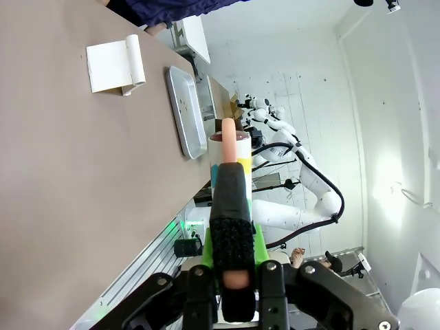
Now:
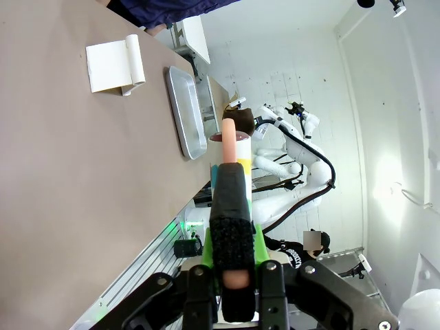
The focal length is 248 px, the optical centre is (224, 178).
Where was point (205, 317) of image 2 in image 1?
on the gripper
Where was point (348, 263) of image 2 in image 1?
[347, 263]
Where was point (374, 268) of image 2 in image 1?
[374, 267]
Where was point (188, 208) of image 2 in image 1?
[188, 208]
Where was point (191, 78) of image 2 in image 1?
[191, 78]
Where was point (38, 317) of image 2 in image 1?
[39, 317]
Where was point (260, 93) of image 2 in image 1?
[260, 93]
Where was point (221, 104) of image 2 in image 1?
[221, 103]
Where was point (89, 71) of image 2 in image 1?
[90, 72]
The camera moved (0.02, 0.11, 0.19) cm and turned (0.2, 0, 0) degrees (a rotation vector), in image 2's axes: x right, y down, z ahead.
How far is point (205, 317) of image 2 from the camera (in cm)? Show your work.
In image 1: it moves with the camera, so can't triangulate
Depth by eye ≈ 8.2 cm
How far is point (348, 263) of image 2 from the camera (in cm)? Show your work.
In image 1: (347, 263)
Lens distortion: too large to triangulate
Depth by eye ≈ 384.6 cm
